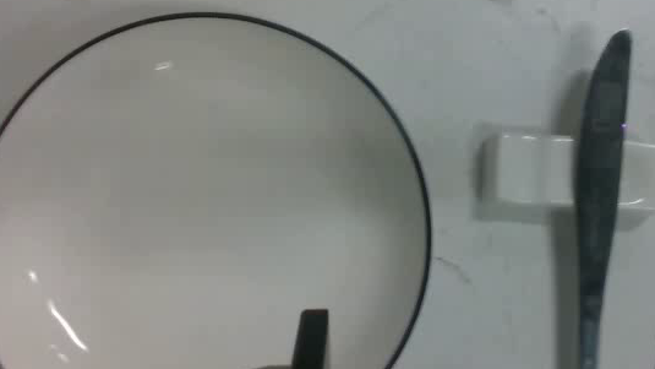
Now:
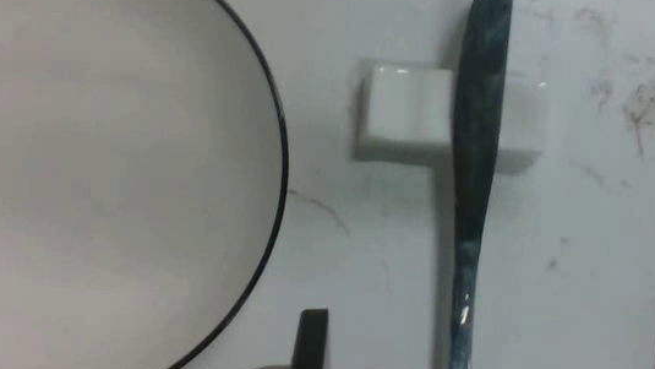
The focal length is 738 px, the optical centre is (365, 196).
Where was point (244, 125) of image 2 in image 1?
[376, 188]
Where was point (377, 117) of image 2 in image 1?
[504, 181]
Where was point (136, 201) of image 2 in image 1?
[279, 261]
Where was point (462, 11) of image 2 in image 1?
[573, 77]
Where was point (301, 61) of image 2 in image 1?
[425, 127]
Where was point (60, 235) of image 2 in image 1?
[211, 295]
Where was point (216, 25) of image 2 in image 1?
[352, 97]
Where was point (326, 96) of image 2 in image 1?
[449, 159]
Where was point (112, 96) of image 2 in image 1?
[254, 163]
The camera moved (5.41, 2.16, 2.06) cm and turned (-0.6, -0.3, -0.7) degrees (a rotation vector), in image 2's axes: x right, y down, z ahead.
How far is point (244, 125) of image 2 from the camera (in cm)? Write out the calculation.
Match in image 1: (376, 188)
Lens distortion: small
Corrected for the turn = (376, 188) rotated by (0.6, 0.3, 0.7) degrees = (380, 180)
Shift in x = 380 - 244 = 136 px
Pixels from centre = 380 - 365 = 15 px
Depth = (focal length * move right - pixels from centre * move ahead) / shift = (738 * 5.41 - 15 * 2.06) / 136 = (3992.58 - 30.9) / 136 = 3961.68 / 136 = 29.1 cm
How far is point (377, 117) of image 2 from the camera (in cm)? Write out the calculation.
Match in image 1: (504, 181)
Lens distortion: small
Corrected for the turn = (504, 181) rotated by (0.6, 0.3, 0.7) degrees = (508, 175)
Shift in x = 508 - 377 = 131 px
Pixels from centre = 508 - 365 = 143 px
Depth = (focal length * move right - pixels from centre * move ahead) / shift = (738 * 5.41 - 143 * 2.06) / 131 = (3992.58 - 294.58) / 131 = 3698 / 131 = 28.2 cm
